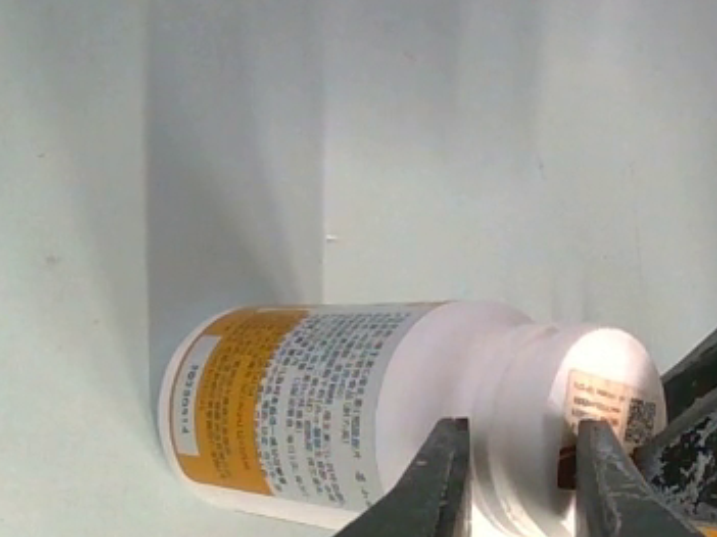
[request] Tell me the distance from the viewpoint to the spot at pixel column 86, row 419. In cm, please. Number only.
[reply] 19.8
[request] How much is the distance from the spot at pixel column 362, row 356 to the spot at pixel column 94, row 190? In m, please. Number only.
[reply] 0.073
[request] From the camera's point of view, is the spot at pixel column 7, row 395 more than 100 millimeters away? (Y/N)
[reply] Y
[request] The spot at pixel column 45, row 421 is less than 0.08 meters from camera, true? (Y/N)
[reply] N
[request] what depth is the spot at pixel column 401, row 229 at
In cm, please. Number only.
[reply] 26.4
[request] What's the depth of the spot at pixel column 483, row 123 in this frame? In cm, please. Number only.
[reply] 29.2
